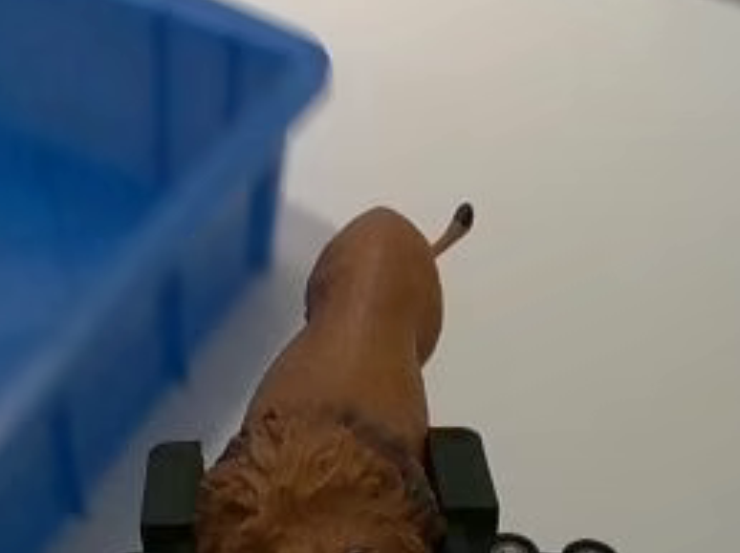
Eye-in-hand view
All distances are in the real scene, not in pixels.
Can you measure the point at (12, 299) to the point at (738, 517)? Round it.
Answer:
20cm
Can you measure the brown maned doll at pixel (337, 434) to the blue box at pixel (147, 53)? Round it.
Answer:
19cm
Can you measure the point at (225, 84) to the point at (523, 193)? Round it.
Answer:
12cm
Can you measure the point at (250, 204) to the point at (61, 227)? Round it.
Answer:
7cm
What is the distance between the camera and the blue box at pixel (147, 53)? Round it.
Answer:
32cm
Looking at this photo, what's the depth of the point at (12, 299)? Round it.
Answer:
32cm
